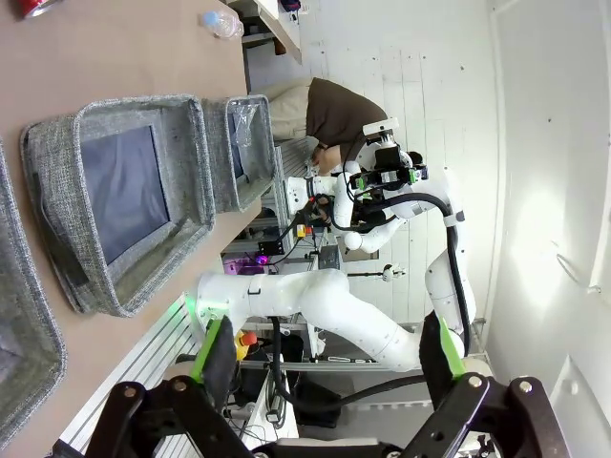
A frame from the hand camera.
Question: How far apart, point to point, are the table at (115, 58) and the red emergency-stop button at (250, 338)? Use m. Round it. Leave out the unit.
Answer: 0.8

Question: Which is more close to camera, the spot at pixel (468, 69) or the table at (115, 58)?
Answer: table at (115, 58)

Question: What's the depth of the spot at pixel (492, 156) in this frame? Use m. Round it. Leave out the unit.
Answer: 3.1

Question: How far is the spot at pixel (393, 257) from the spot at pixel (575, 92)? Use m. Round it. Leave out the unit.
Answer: 2.4

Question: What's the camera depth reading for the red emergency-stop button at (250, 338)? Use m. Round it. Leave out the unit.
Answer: 1.0

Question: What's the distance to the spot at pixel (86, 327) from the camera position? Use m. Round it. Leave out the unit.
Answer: 0.3

